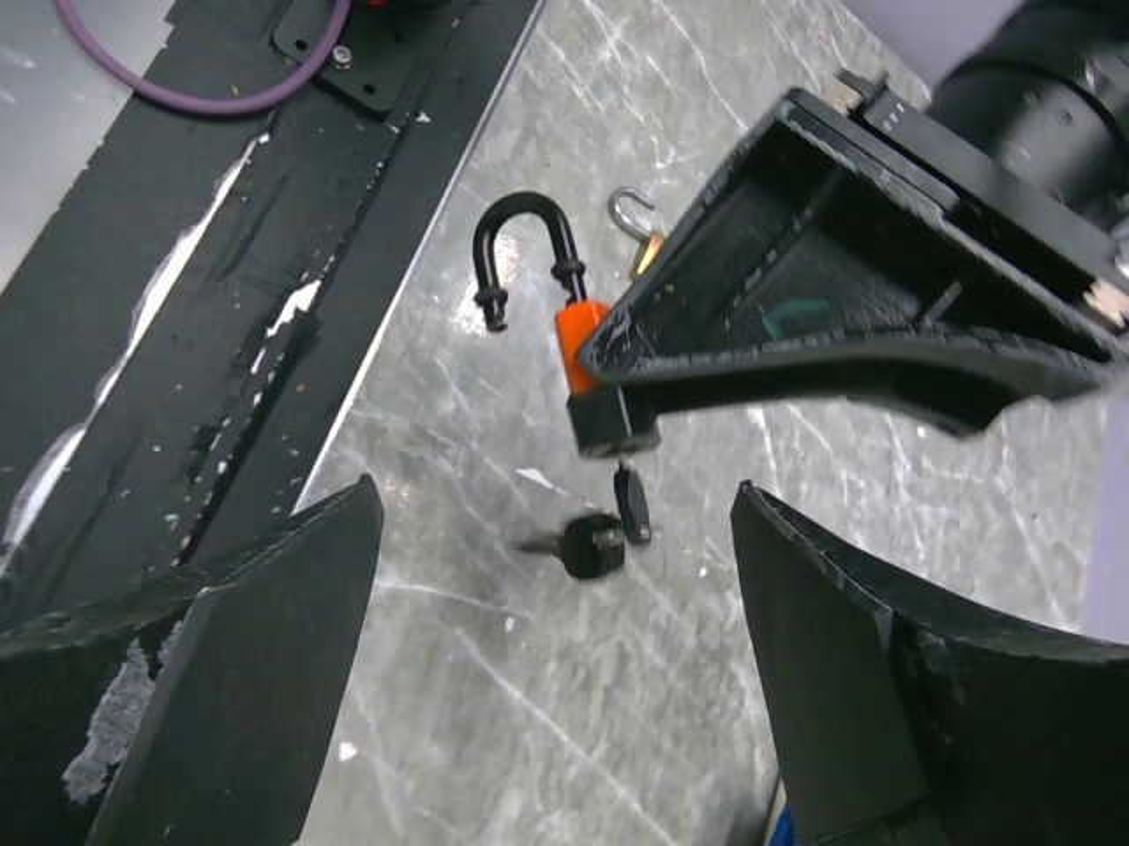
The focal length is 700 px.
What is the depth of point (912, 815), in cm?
7.1
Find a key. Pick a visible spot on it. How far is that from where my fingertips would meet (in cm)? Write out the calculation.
Where the fingertips would meet: pixel (552, 505), depth ~ 14.9 cm
Key: pixel (632, 506), depth ~ 19.7 cm
Ahead = object depth - fingertip depth = 19.7 - 14.9 = 4.8 cm
Right of the fingertips ~ 2.1 cm
Down from the fingertips ~ 0.6 cm
Total distance = sqrt(ahead**2 + right**2 + down**2) = sqrt(4.8**2 + 2.1**2 + 0.6**2) = 5.3 cm
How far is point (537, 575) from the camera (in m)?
0.41
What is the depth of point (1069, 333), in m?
0.15
